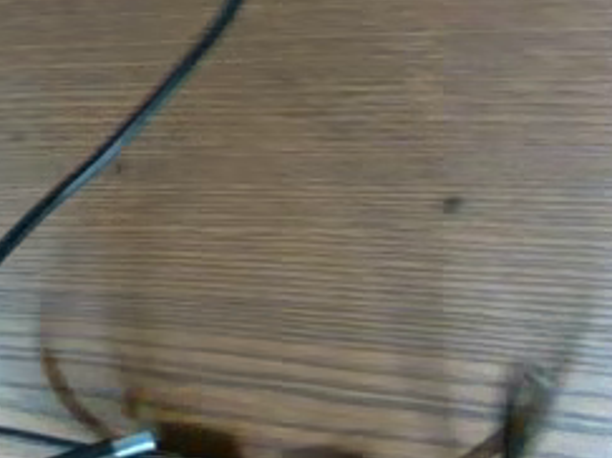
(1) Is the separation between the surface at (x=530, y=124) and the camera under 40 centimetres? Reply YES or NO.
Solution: YES.
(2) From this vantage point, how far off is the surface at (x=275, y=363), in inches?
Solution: 9.7
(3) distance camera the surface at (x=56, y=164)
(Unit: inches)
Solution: 9.3
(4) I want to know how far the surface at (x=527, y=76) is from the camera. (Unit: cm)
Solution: 21.8
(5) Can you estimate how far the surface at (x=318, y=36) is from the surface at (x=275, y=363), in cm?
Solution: 9.4
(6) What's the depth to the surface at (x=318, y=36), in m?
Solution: 0.220
